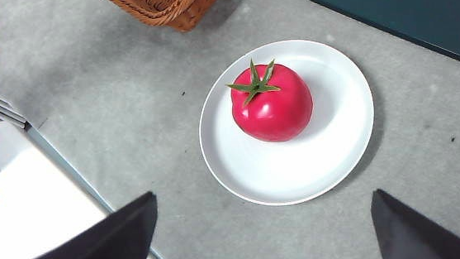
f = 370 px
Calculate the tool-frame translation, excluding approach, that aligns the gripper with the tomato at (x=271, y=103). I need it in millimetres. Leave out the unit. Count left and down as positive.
[-6, 43]
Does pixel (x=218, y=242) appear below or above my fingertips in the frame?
below
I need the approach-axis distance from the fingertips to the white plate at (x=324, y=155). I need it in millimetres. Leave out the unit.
225
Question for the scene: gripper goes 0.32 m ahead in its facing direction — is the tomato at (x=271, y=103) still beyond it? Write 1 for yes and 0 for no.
0
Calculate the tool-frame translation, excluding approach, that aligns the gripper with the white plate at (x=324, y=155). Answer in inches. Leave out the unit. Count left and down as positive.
[-2.3, 4.0]
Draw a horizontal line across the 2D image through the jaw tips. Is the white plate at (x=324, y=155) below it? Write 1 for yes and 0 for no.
0
